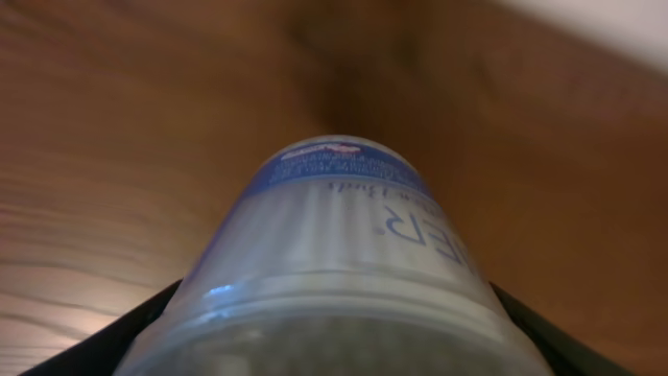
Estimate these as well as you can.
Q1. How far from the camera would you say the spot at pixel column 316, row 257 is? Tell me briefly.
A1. Around 7.2 cm.

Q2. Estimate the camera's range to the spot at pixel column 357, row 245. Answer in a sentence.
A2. I'd say 7.6 cm.

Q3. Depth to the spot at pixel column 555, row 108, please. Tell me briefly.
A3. 34.0 cm or so.

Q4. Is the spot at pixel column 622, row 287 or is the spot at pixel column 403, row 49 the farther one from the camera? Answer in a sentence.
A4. The spot at pixel column 622, row 287 is the farther one.

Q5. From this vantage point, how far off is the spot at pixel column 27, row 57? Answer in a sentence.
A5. The spot at pixel column 27, row 57 sits about 22.2 cm away.

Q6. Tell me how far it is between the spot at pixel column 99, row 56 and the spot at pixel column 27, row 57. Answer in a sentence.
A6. It's about 4.2 cm.

